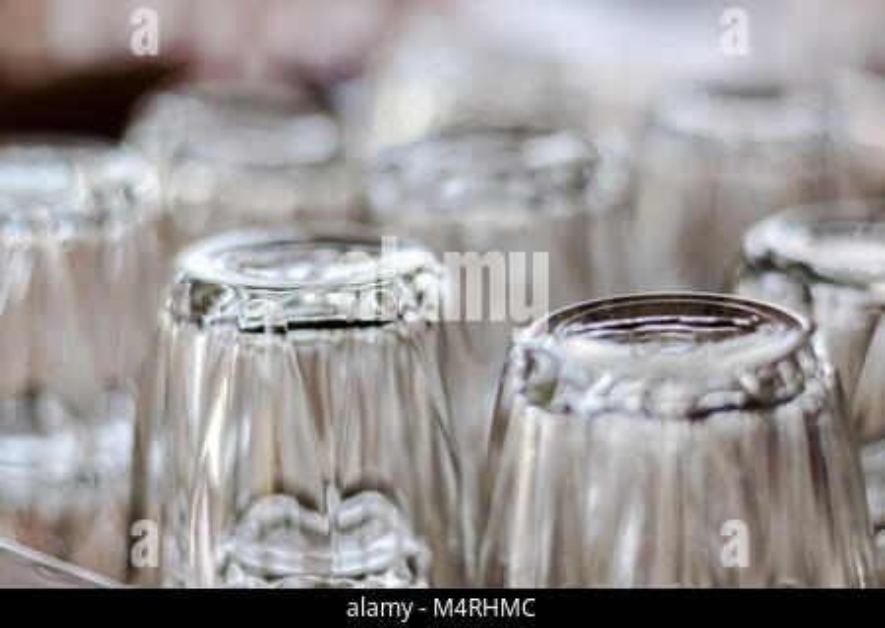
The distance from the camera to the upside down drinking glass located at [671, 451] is 14in.
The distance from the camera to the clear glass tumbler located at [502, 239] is 21in.
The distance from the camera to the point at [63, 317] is 20in.
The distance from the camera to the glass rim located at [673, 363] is 14in.
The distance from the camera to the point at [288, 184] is 23in.
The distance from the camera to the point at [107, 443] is 20in.
